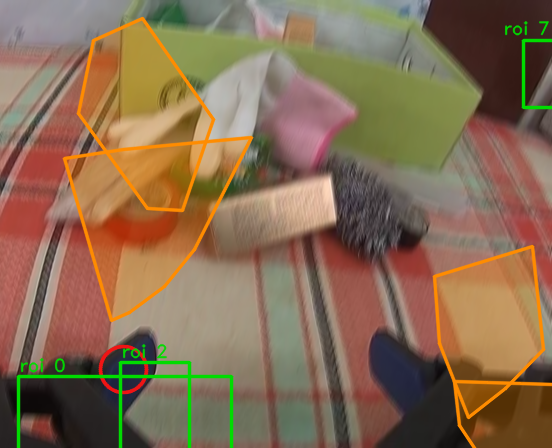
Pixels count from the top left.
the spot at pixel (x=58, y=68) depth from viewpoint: 34.6 cm
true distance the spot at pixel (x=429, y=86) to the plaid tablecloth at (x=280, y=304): 19.9 cm
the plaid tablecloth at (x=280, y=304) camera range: 23.3 cm
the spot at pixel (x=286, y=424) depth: 18.5 cm
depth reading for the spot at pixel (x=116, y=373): 10.5 cm
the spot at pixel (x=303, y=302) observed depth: 23.7 cm
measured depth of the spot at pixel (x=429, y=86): 29.8 cm
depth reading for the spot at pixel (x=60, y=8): 36.3 cm
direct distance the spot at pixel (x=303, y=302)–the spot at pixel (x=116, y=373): 14.4 cm
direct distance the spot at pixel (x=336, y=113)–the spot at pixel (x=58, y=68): 26.2 cm
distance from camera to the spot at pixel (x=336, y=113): 29.1 cm
